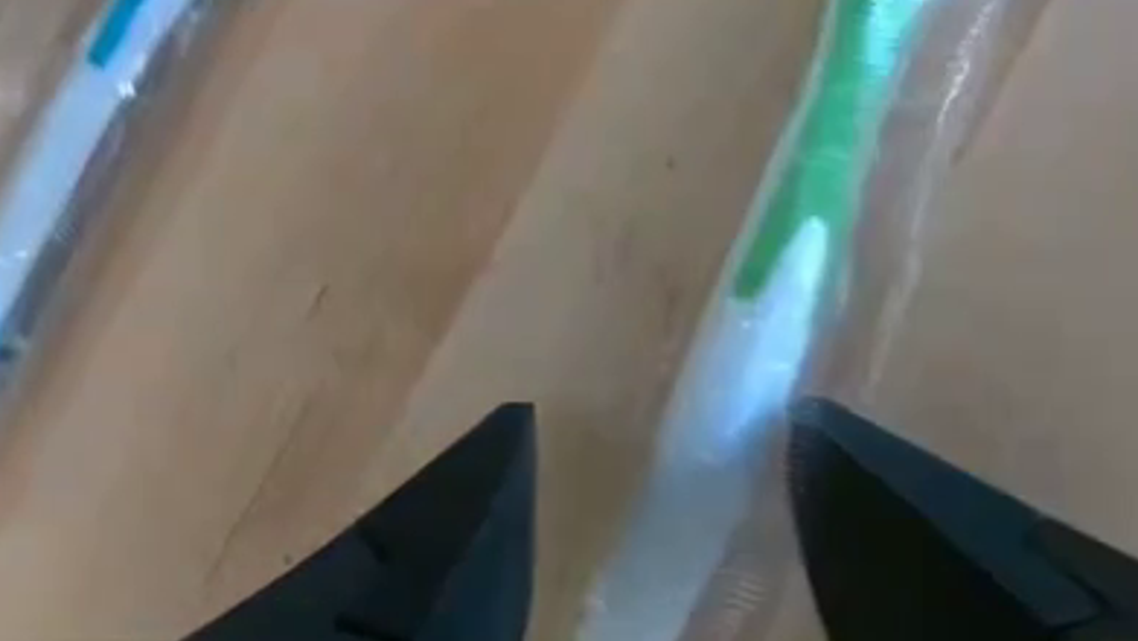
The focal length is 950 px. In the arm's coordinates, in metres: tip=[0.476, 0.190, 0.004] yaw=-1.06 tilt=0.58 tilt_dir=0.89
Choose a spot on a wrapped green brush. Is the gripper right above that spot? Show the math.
Wrapped green brush: pixel (787, 254)
Where the gripper would land: (686, 449)
Gap right in the picture ~ 0.013 m
Gap up in the picture ~ 0.023 m
Picture right, in the arm's axes = (cos(yaw), sin(yaw)) = (cos(-1.06), sin(-1.06)) = (0.489, -0.872)
Picture up, in the arm's axes = (-sin(yaw), cos(yaw)) = (0.872, 0.489)
Move = gap right * picture right + gap up * picture up = 0.013 * (0.489, -0.872) + 0.023 * (0.872, 0.489) = (0.026, 0.000) m
Goal = tip + move = (0.476, 0.190) + (0.026, 0.000) = (0.502, 0.190) m
Distance to move = sqrt(0.026**2 + 0.000**2) = 0.026 m
Lined up (within 0.02 m)? 0.026 >= 0.02, so no
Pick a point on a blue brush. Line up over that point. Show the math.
Blue brush: pixel (106, 97)
Where the gripper would land: (686, 449)
Gap right in the picture ~ -0.081 m
Gap up in the picture ~ 0.049 m
Picture right, in the arm's axes = (cos(yaw), sin(yaw)) = (cos(-1.06), sin(-1.06)) = (0.489, -0.872)
Picture up, in the arm's axes = (-sin(yaw), cos(yaw)) = (0.872, 0.489)
Move = gap right * picture right + gap up * picture up = -0.081 * (0.489, -0.872) + 0.049 * (0.872, 0.489) = (0.003, 0.095) m
Goal = tip + move = (0.476, 0.190) + (0.003, 0.095) = (0.479, 0.285) m
Distance to move = sqrt(0.003**2 + 0.095**2) = 0.095 m
Already lined up (within 0.02 m)? 0.095 >= 0.02, so no
